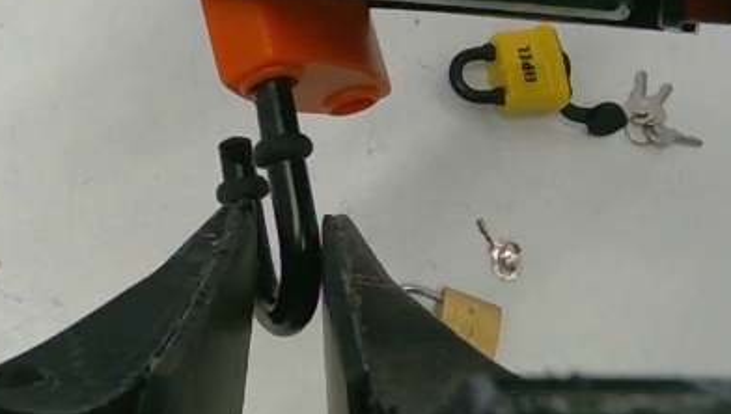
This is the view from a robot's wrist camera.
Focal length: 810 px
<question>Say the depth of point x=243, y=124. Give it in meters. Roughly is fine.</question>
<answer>0.42 m</answer>
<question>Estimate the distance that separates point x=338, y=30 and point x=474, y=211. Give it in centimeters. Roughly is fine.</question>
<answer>31 cm</answer>
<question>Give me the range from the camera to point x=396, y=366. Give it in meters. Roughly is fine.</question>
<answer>0.08 m</answer>
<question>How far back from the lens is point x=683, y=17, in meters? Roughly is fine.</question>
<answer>0.11 m</answer>
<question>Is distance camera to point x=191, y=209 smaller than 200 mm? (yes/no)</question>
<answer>no</answer>
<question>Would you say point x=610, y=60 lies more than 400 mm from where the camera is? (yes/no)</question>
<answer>yes</answer>
